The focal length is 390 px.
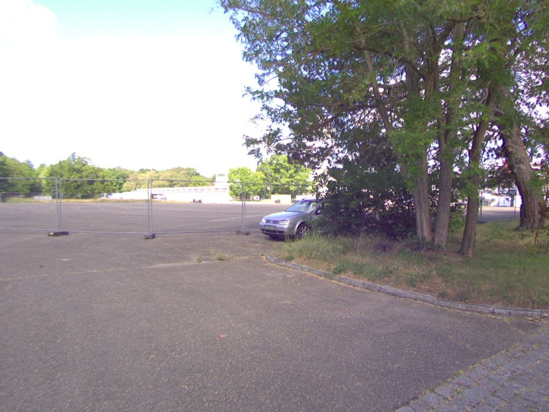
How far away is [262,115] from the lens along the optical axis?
1041 centimetres

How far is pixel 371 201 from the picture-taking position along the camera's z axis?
10.2m

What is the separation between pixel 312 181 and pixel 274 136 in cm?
167

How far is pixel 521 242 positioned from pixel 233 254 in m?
8.57

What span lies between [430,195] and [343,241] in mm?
3078

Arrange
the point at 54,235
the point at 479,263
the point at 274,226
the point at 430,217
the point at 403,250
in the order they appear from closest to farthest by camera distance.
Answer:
the point at 479,263 → the point at 403,250 → the point at 430,217 → the point at 274,226 → the point at 54,235

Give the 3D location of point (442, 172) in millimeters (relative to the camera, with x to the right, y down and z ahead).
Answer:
(9305, -1786, 21302)

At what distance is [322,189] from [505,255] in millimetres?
4810

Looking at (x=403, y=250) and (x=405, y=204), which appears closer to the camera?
(x=403, y=250)

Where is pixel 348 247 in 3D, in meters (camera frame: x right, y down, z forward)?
(1.75, 0.94, 9.25)

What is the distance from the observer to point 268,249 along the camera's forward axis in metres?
11.0

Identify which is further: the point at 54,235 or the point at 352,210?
the point at 54,235

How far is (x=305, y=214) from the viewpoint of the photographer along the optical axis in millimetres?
11657

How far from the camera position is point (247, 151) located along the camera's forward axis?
11246 millimetres

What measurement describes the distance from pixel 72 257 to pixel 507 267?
9.50m

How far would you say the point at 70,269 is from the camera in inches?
321

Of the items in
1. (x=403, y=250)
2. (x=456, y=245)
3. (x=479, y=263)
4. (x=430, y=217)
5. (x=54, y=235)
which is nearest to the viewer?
(x=479, y=263)

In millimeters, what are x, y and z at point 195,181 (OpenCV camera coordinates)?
(-2878, -888, 14608)

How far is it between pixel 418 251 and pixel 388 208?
1801 mm

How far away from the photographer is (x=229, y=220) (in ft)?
75.5

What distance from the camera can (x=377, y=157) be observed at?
13.0 meters

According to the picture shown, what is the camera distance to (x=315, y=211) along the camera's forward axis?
13.4 m
